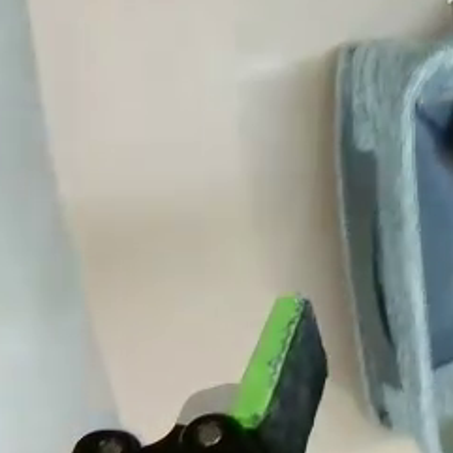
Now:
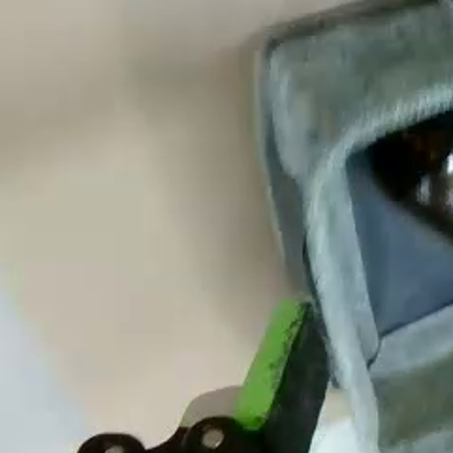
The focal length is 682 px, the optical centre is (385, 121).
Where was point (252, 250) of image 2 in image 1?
[316, 252]
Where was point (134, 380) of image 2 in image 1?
[182, 386]
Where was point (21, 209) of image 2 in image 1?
[113, 169]
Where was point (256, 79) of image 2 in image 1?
[338, 79]
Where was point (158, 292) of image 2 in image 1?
[224, 283]
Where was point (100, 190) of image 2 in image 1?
[189, 163]
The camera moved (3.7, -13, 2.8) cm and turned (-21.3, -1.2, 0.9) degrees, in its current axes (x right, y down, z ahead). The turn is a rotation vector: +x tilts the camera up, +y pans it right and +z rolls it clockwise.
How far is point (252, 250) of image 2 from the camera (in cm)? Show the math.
In image 1: (316, 252)
Lens distortion: small
Corrected for the turn = (316, 252) rotated by (21.3, 1.2, -0.9) degrees = (331, -4)
Disparity in y = -4 − 250 = -254 px
Pixels from centre = -4 − 121 = -125 px
Depth = (focal length × move down − pixels from centre × move ahead) ÷ disparity = (682 × (-13) − (-125) × 2.8) ÷ (-254) = (-8866 − (-350)) ÷ (-254) = -8516 ÷ (-254) = 33.5 cm
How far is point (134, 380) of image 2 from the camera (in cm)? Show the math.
In image 1: (182, 386)
Lens distortion: too large to triangulate
Depth ≈ 33.7 cm
